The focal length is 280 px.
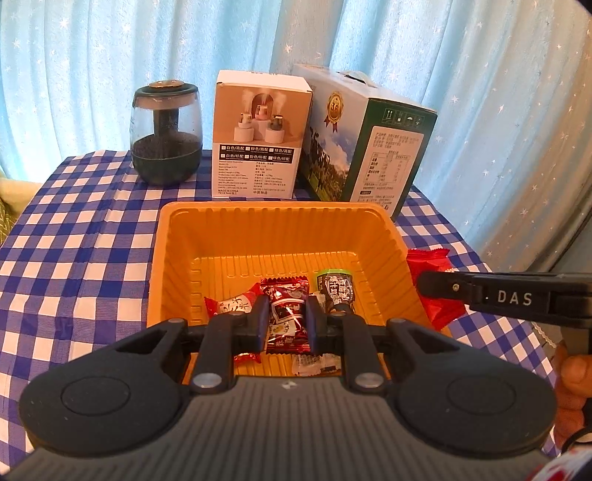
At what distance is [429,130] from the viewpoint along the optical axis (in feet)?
1.111

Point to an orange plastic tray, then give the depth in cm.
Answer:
(185, 236), 29.5 cm

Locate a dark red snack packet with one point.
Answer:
(285,314)

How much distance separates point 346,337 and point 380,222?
278mm

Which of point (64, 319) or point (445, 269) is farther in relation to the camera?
point (64, 319)

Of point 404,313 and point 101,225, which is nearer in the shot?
point 404,313

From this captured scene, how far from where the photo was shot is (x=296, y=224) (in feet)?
1.082

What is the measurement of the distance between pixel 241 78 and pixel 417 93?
1.501ft

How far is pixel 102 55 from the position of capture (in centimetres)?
49.8

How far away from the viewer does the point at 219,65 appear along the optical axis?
58.1 cm

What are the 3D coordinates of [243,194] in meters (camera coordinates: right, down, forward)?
(-0.073, -0.064, 0.440)

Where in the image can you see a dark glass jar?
[166, 133]

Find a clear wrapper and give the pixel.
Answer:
(314, 364)

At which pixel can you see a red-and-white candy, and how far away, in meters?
(233,303), 0.253 meters

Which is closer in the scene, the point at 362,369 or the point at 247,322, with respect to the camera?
the point at 362,369

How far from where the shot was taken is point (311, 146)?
447 mm

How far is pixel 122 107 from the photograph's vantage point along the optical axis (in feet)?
2.011

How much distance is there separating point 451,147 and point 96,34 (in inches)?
41.39

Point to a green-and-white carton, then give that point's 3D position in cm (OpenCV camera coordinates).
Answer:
[366,144], at (10.0, -11.5, 33.0)

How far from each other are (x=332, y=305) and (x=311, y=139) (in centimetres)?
28.4

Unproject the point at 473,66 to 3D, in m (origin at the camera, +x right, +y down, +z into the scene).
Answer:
(0.491, -0.445, 0.506)

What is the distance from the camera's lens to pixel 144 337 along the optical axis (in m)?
0.078

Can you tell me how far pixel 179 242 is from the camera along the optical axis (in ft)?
0.938
